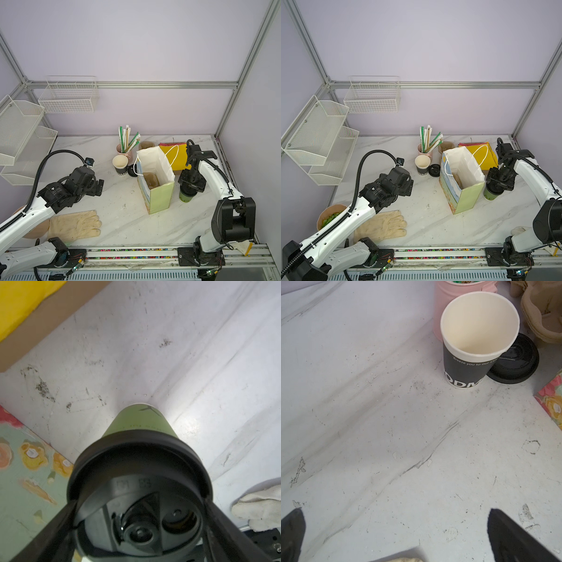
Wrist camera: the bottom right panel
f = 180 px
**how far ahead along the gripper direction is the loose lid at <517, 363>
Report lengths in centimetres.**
About 23.2 centimetres

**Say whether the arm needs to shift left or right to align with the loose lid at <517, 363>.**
Right

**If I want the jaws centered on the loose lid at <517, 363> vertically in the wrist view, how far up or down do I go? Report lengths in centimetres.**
Up 2.7 centimetres

